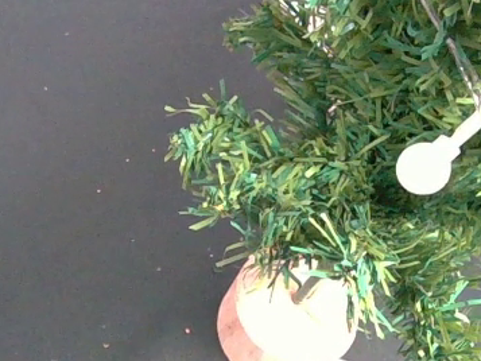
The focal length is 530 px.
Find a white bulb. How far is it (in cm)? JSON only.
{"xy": [422, 169], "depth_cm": 15.7}
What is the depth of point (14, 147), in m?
0.443
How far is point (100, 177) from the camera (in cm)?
45.0
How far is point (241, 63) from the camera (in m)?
0.578
